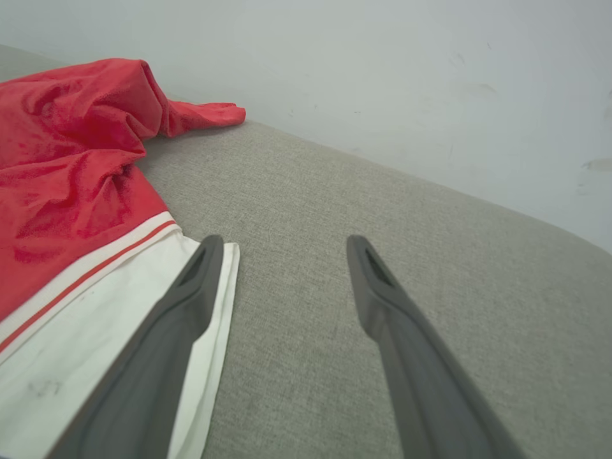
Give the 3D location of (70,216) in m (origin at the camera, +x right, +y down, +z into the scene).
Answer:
(-0.157, -0.009, 0.193)

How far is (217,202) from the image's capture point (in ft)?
0.81

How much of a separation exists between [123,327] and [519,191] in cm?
60.1

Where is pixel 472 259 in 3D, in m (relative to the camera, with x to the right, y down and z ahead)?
(0.142, 0.026, 0.275)

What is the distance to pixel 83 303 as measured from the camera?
164mm

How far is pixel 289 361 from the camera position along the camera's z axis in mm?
175

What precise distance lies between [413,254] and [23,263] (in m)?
0.27

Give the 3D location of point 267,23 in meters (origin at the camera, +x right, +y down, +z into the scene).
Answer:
(-0.060, -0.318, 0.469)

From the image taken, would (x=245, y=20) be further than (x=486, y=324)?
Yes

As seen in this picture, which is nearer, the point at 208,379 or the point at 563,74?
the point at 208,379

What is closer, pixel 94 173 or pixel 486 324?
pixel 94 173

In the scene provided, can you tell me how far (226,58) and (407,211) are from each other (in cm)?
42.0

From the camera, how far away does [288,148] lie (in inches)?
13.62

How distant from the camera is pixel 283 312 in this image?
0.635 feet

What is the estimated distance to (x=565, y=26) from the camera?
15.30 inches

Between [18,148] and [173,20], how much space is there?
1.353 ft

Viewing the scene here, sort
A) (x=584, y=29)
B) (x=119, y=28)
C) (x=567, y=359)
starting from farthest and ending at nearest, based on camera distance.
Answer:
1. (x=119, y=28)
2. (x=584, y=29)
3. (x=567, y=359)

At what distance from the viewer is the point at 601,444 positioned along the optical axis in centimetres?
18.8

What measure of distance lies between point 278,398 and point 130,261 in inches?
4.74

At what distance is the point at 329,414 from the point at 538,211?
1.835 ft

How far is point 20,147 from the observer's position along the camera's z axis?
0.688ft

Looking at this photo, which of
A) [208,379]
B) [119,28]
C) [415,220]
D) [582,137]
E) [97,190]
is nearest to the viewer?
[208,379]

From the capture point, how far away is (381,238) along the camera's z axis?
26.3 centimetres
